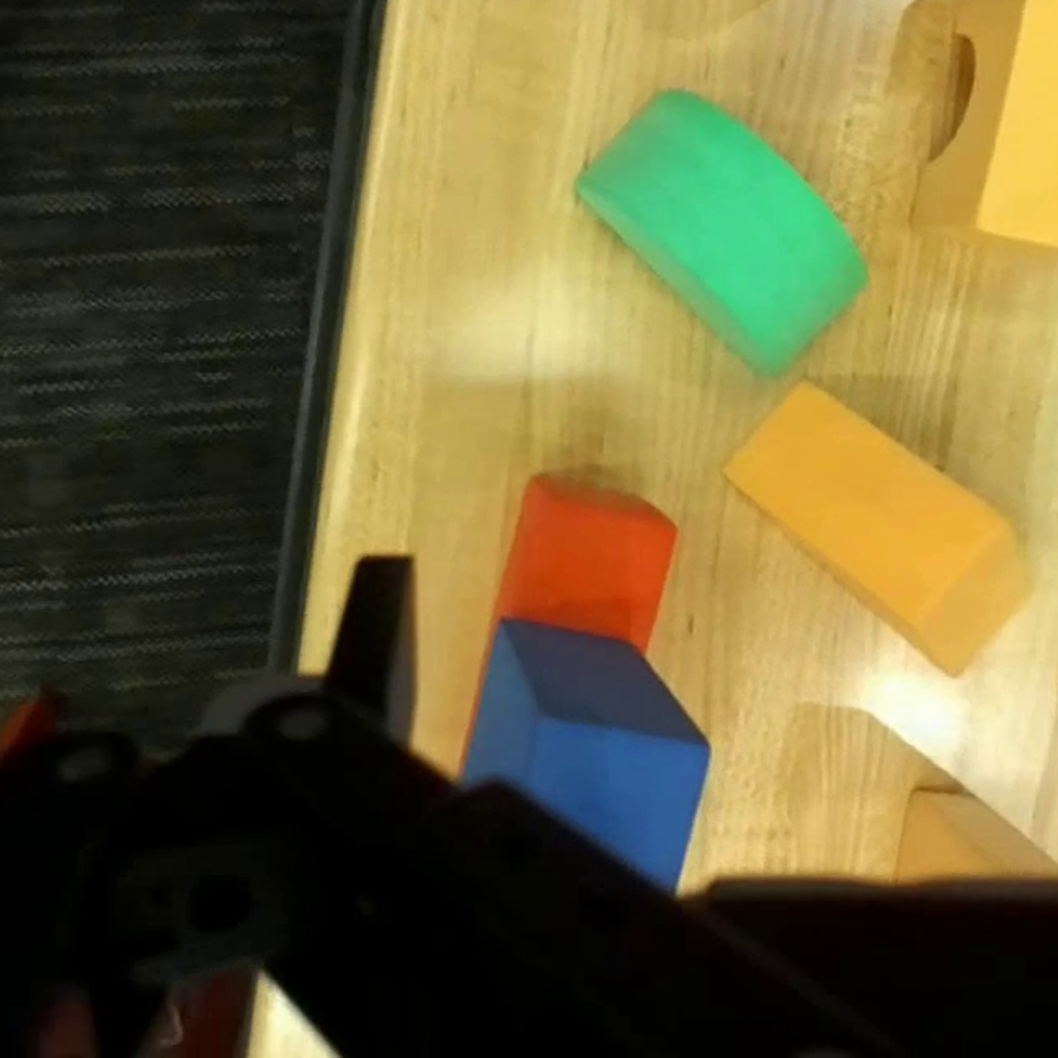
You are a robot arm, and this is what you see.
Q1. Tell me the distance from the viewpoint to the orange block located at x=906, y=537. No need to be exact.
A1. 32 cm

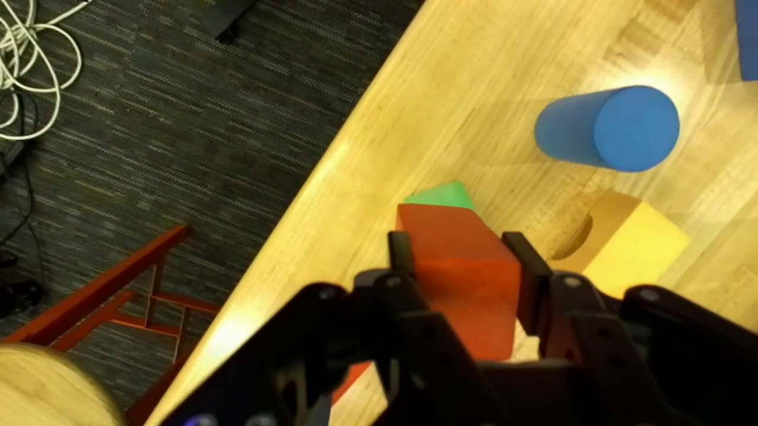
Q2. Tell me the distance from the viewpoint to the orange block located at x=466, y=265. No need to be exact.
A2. 14 cm

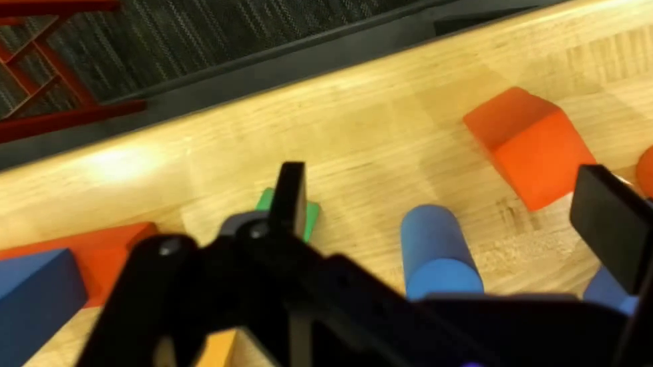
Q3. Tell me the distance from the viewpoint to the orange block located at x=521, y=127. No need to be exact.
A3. 22 cm

